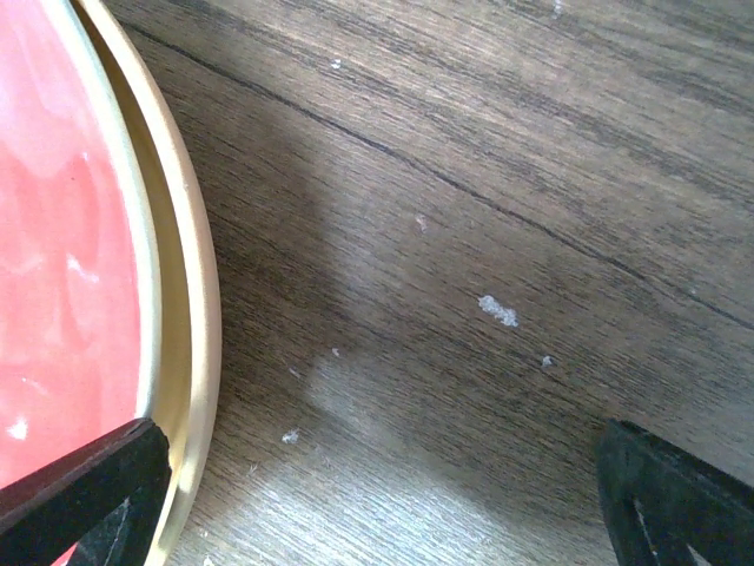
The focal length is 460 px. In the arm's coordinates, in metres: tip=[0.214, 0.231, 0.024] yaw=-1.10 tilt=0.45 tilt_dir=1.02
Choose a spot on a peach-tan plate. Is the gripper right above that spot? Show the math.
Peach-tan plate: pixel (194, 295)
Going straight down, the gripper lands at: (396, 425)
Offset right in the picture ≈ -0.033 m
Offset up in the picture ≈ 0.032 m
Picture right, in the arm's axes = (cos(yaw), sin(yaw)) = (cos(-1.10), sin(-1.10)) = (0.454, -0.891)
Picture up, in the arm's axes = (-sin(yaw), cos(yaw)) = (0.891, 0.454)
Move = offset right × picture right + offset up × picture up = -0.033 × (0.454, -0.891) + 0.032 × (0.891, 0.454) = (0.014, 0.044) m
New position = tip + move = (0.214, 0.231) + (0.014, 0.044) = (0.228, 0.275) m
Distance to move = √(0.014² + 0.044²) = 0.046 m
Lined up (within 0.02 m)? 0.046 ≥ 0.02, so no
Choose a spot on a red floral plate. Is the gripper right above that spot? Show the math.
Red floral plate: pixel (59, 237)
Going straight down, the gripper lands at: (396, 425)
Offset right in the picture ≈ -0.086 m
Offset up in the picture ≈ 0.044 m
Picture right, in the arm's axes = (cos(yaw), sin(yaw)) = (cos(-1.10), sin(-1.10)) = (0.454, -0.891)
Picture up, in the arm's axes = (-sin(yaw), cos(yaw)) = (0.891, 0.454)
Move = offset right × picture right + offset up × picture up = -0.086 × (0.454, -0.891) + 0.044 × (0.891, 0.454) = (0.000, 0.097) m
New position = tip + move = (0.214, 0.231) + (0.000, 0.097) = (0.214, 0.328) m
Distance to move = √(0.000² + 0.097²) = 0.097 m
Lined up (within 0.02 m)? 0.097 ≥ 0.02, so no
